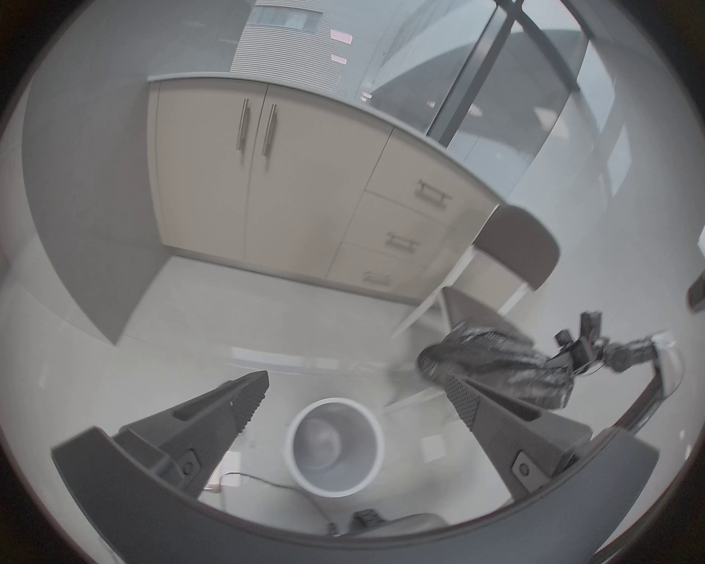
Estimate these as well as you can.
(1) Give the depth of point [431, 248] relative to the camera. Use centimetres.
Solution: 80.4
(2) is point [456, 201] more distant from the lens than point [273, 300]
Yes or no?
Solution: no
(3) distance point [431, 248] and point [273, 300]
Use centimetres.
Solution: 75.2
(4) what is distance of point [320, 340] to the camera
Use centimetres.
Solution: 78.7
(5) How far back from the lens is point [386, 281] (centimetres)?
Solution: 94.0
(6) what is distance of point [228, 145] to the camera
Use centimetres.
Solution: 42.7
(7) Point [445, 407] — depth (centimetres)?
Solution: 76.9
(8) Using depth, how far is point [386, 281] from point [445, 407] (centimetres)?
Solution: 70.7
